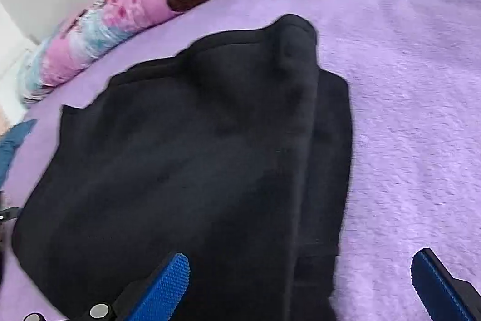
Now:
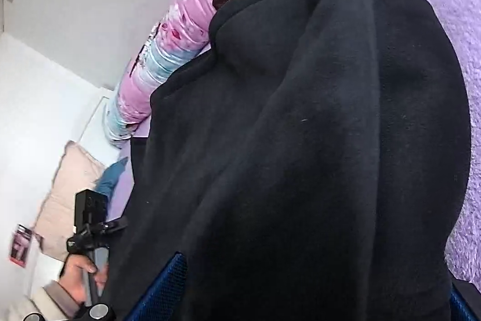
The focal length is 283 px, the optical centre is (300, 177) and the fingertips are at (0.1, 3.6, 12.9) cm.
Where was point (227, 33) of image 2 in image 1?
[205, 58]
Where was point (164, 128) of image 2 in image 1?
[117, 110]
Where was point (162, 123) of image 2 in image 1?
[115, 105]
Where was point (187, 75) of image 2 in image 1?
[151, 72]
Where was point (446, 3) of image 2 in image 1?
[360, 85]
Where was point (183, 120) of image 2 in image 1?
[141, 111]
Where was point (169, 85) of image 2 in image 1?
[131, 74]
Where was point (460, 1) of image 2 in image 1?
[369, 87]
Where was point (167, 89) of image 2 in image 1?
[128, 77]
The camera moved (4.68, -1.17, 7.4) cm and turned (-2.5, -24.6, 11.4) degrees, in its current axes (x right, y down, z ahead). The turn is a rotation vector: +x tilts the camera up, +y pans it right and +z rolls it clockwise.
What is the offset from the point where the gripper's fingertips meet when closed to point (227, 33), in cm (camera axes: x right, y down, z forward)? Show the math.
In image 1: (205, 58)
Lens distortion: too large to triangulate
Estimated depth ≈ 19.1 cm
Right of the camera ≈ -5.6 cm
Down from the camera ≈ -11.0 cm
From the fingertips = (right, down, depth) - fingertips = (-5.6, -11.0, 19.1) - (0.1, 3.6, 12.9) = (-5.7, -14.6, 6.2) cm
Is that point where the fingertips would close? no
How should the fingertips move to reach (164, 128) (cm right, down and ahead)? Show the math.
In image 1: (117, 110)
Lens distortion: too large to triangulate
Estimated depth ≈ 28.8 cm
Right of the camera ≈ -15.2 cm
Down from the camera ≈ -5.5 cm
From the fingertips = (right, down, depth) - fingertips = (-15.2, -5.5, 28.8) - (0.1, 3.6, 12.9) = (-15.3, -9.1, 15.9) cm
Is that point where the fingertips would close? no
